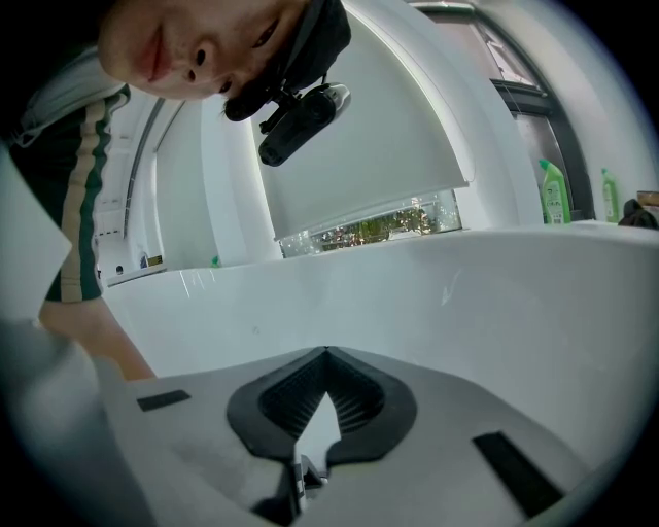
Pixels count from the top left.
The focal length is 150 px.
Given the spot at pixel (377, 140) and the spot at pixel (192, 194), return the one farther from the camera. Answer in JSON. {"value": "spot at pixel (192, 194)"}
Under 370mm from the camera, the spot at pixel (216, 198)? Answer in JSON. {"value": false}
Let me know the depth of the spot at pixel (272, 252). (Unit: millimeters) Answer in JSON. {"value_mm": 640}
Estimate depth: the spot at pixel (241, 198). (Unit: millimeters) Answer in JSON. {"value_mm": 524}
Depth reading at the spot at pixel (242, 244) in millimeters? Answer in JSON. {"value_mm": 523}
